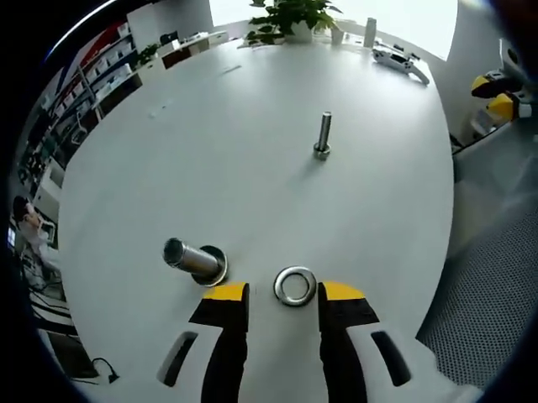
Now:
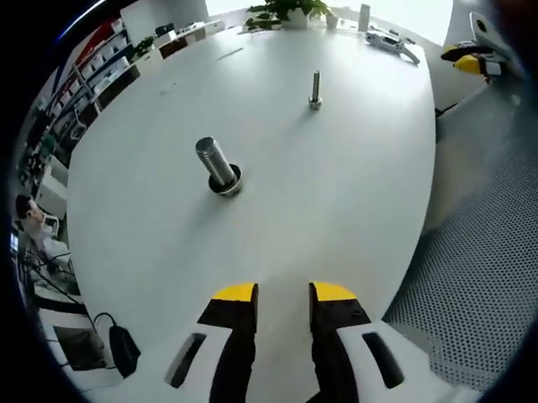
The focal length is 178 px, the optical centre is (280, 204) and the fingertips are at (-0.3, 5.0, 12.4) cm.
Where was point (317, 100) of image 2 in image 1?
[325, 149]
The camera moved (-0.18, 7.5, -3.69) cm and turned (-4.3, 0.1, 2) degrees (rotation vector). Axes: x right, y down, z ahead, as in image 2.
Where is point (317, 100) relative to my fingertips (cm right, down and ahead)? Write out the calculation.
Match in image 1: (325, 149)
Lens distortion: too large to triangulate
Depth ≈ 22.0 cm
Right of the camera ≈ 5.2 cm
Down from the camera ≈ -15.0 cm
Offset = (right, down, depth) - fingertips = (5.2, -15.0, 22.0) - (-0.3, 5.0, 12.4) = (5.5, -20.0, 9.6) cm
Is that point where the fingertips would close? no
